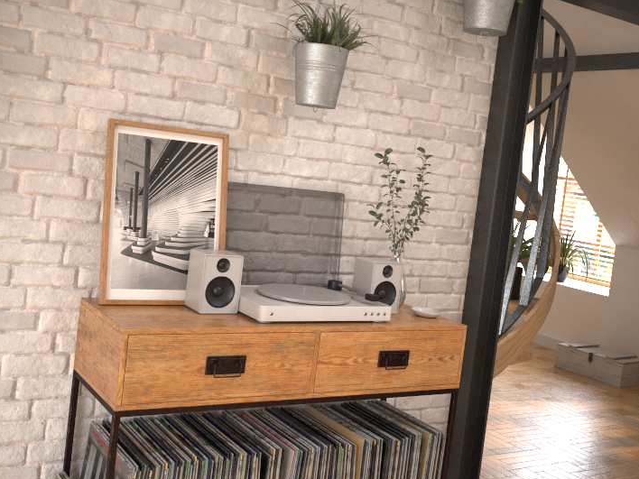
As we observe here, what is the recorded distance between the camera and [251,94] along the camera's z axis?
281 centimetres

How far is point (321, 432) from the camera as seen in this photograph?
277 cm

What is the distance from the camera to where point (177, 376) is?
232 centimetres

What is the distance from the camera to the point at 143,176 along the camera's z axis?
2583 mm

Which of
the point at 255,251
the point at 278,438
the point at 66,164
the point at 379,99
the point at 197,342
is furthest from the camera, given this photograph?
the point at 379,99

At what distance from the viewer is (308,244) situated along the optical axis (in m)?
2.99

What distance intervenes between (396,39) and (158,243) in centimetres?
125

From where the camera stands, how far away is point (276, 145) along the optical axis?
2.89 meters

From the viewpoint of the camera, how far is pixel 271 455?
255 cm

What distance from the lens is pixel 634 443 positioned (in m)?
4.95

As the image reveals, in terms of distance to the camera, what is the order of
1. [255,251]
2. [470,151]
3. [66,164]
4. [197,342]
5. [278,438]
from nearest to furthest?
[197,342], [66,164], [278,438], [255,251], [470,151]

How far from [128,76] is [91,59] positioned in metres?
0.13

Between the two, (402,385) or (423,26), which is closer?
(402,385)

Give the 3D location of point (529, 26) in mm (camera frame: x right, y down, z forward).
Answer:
(905, -918, 3394)

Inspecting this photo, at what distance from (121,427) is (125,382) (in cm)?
46

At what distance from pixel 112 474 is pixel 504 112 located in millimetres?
2089

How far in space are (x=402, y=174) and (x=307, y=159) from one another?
453mm

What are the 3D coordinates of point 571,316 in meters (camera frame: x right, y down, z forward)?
(2.37, 0.72, 7.48)

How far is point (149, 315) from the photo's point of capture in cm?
242

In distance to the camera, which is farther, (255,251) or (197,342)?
(255,251)

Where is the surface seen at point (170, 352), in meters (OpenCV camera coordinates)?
(-0.42, 0.32, 2.29)

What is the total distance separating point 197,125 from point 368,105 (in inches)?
28.0

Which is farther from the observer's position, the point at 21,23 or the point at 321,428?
the point at 321,428
